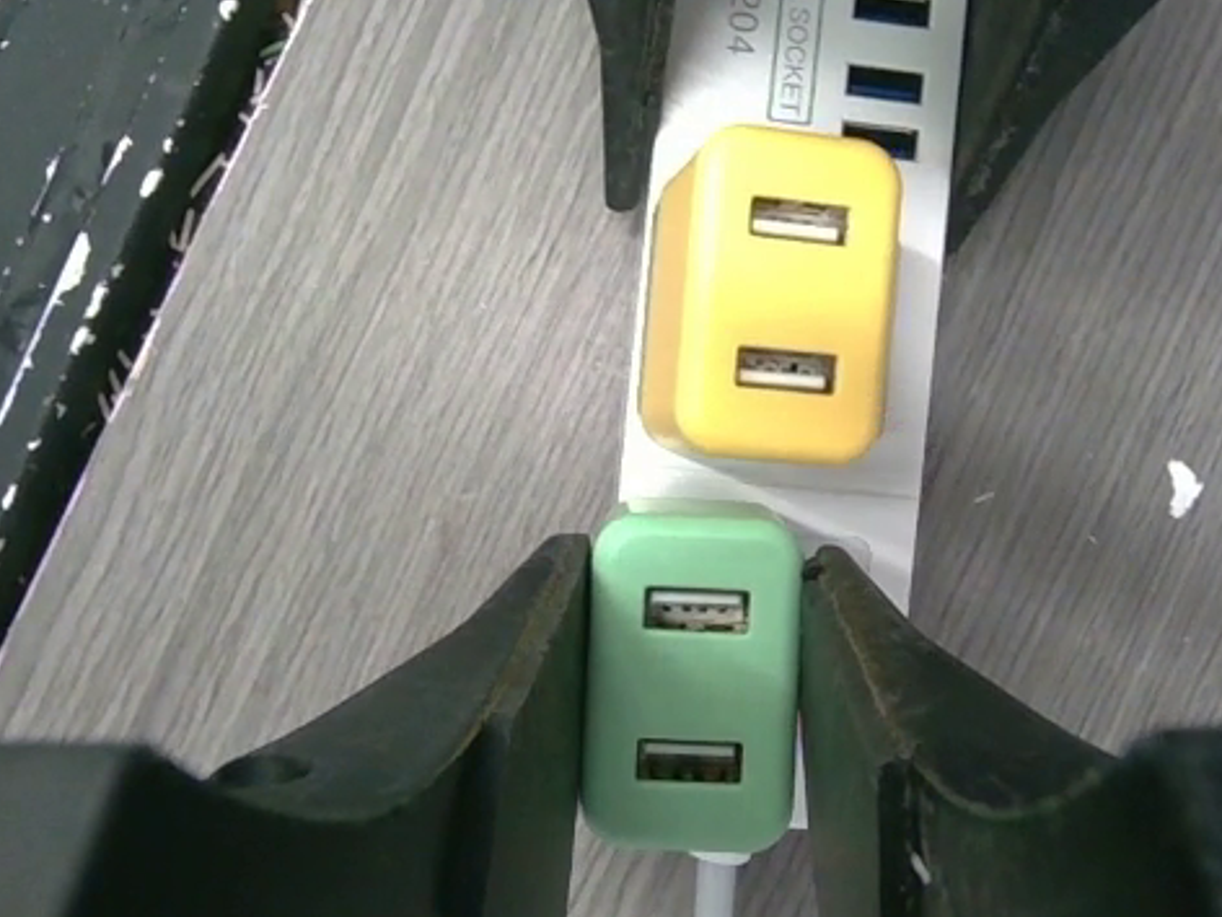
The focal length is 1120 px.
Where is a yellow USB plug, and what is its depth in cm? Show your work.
Pixel: (775, 255)
Opposite edges: (756, 460), (784, 129)
Size in pixels = sqrt((784 - 756)^2 + (460 - 129)^2) = 332 px
Physical size: about 3.9 cm
Distance = focal length * physical size / size in pixels = 1120 * 3.9 / 332 = 13.2 cm
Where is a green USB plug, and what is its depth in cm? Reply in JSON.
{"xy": [697, 560], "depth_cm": 13.1}
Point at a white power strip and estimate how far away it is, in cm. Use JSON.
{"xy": [819, 16], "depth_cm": 17.9}
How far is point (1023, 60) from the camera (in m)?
0.158
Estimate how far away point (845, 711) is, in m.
0.099
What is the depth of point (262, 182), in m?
0.214
